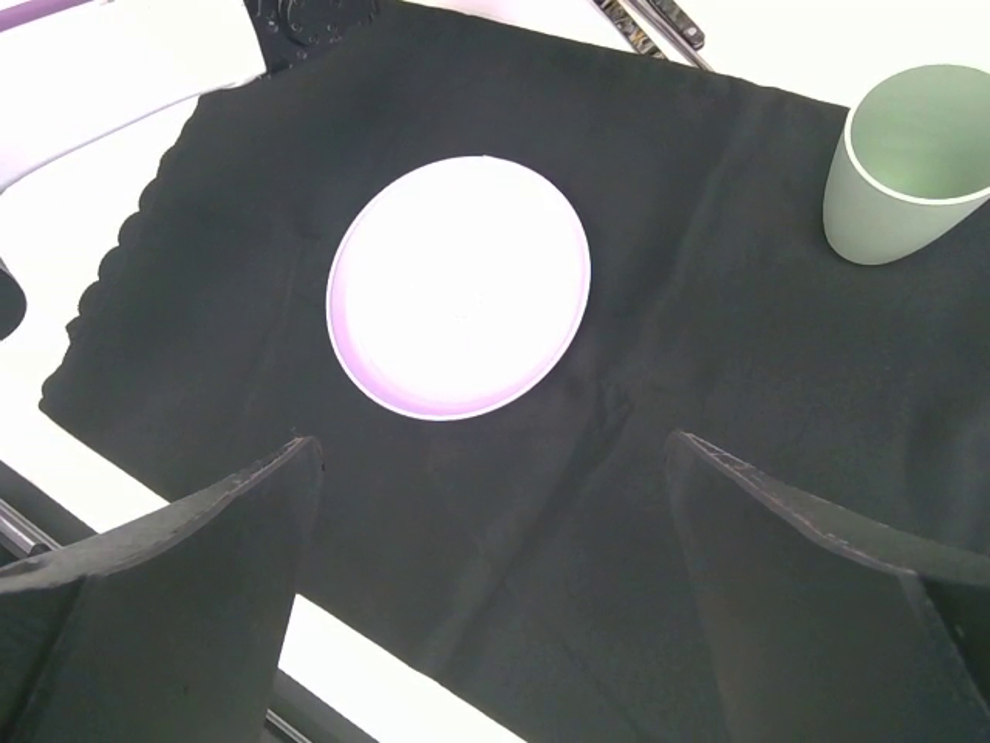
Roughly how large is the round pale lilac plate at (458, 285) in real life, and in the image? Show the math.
Actual size ≈ 19.8 cm
Edges: (396, 412), (519, 166)
Size in pixels = √((519 - 396)² + (412 - 166)²) = 275 px
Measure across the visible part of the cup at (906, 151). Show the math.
Actual size ≈ 9.6 cm
Edges: (906, 70), (906, 254)
Size in pixels = 254 - 70 = 184 px
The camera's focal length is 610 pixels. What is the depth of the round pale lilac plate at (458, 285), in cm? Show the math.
Distance from the camera = focal length × actual size / size in pixels = 610 × 19.8 / 275 = 43.9 cm
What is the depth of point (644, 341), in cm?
40.3
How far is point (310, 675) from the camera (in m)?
0.418
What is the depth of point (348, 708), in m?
0.404
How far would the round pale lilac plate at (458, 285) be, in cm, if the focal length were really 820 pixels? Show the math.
Distance from the camera = focal length × actual size / size in pixels = 820 × 19.8 / 275 = 59.0 cm
